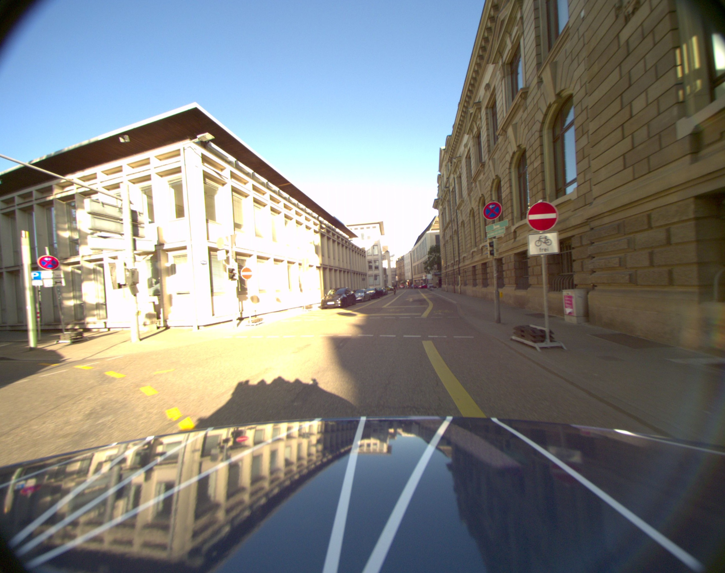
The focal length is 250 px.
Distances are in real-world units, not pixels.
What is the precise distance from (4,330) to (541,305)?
102 feet

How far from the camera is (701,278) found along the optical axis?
4.34 meters

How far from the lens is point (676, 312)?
15.3 feet

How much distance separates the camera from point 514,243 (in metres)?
12.8

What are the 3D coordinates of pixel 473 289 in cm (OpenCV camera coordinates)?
(941, -1, 2190)

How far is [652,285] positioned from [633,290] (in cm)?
52

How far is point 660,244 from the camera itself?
4.97 metres

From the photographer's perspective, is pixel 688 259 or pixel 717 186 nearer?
pixel 717 186

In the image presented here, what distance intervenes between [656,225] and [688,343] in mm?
2295

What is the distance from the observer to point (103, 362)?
7680 mm

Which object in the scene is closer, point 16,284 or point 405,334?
point 405,334

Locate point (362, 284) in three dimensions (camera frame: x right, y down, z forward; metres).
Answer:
(-0.25, -0.92, 49.40)

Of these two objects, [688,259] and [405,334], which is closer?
[688,259]

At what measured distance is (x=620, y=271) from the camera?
19.5ft

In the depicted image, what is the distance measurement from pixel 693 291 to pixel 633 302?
1.19 metres

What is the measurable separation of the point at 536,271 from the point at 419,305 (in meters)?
9.16

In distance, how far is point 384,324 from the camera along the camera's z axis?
1029 cm

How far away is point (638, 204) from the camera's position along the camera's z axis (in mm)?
5294

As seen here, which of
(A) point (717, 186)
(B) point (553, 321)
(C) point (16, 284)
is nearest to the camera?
(A) point (717, 186)

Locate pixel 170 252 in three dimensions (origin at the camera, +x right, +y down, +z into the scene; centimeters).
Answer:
(-949, -181, 1248)

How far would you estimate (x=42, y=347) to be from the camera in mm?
10636

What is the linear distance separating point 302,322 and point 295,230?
35.6 feet

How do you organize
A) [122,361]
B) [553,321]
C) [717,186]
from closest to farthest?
[717,186]
[122,361]
[553,321]
